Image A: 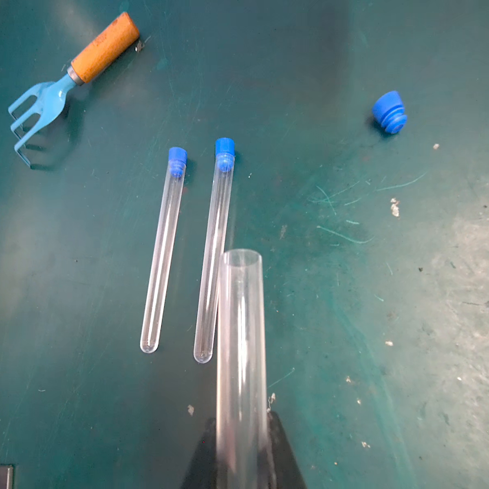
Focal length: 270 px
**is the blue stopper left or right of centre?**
Right.

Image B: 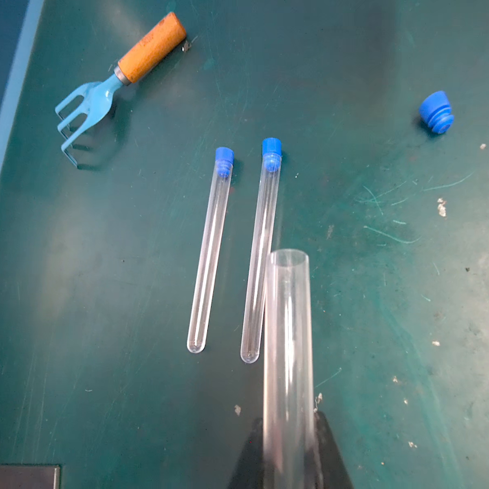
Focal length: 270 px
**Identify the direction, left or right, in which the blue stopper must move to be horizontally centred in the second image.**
Left.

